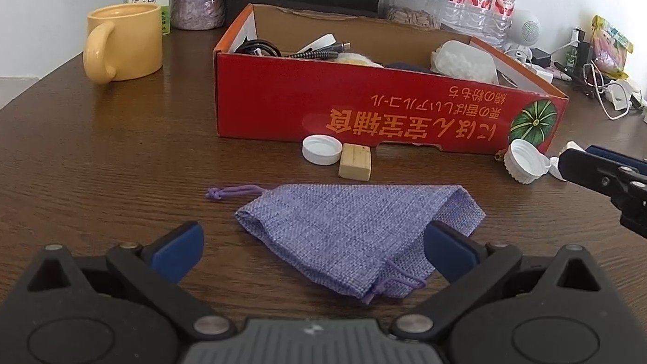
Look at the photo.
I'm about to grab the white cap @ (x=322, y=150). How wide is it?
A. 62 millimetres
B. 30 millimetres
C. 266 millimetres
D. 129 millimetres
B. 30 millimetres
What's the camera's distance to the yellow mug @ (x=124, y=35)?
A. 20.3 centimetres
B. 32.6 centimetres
B. 32.6 centimetres
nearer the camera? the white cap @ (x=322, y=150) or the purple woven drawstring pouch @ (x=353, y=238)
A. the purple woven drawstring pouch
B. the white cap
A. the purple woven drawstring pouch
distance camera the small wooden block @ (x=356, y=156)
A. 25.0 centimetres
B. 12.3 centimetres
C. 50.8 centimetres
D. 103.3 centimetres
A. 25.0 centimetres
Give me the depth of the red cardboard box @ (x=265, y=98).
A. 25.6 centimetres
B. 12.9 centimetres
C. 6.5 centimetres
A. 25.6 centimetres
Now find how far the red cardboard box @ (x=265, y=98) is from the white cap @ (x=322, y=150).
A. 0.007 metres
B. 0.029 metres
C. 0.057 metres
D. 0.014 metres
C. 0.057 metres
